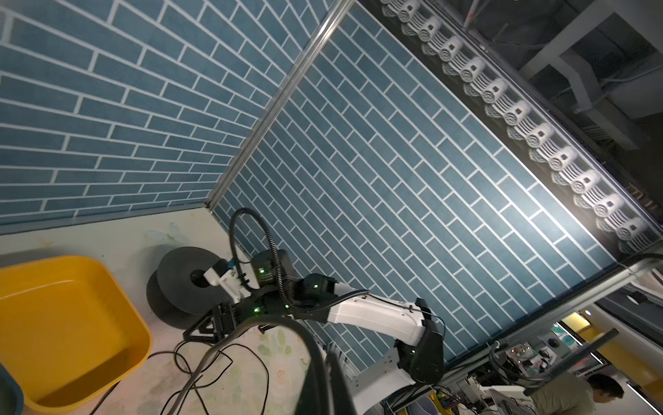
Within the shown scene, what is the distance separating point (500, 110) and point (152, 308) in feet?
3.27

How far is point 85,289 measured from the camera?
0.48 meters

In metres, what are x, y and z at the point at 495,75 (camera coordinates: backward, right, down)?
(-0.613, 0.456, -0.372)

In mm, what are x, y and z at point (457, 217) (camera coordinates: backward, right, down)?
(-701, 409, -27)

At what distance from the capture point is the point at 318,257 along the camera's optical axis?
0.88 m

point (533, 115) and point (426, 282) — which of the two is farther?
point (426, 282)

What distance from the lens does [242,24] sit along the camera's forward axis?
0.53 metres

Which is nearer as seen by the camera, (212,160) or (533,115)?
(533,115)

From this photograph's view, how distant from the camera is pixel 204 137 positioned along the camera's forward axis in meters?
0.70

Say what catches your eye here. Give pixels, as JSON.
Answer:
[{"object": "black cord", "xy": [215, 351]}]

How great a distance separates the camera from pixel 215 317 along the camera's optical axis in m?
0.42

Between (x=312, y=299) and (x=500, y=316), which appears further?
(x=500, y=316)

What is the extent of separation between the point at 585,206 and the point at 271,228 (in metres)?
0.94

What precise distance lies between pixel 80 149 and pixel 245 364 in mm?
585

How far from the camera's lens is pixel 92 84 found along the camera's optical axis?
1.345 feet

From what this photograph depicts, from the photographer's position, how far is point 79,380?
1.283ft

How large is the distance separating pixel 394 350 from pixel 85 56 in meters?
0.75

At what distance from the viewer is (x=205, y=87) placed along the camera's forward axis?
0.58 meters
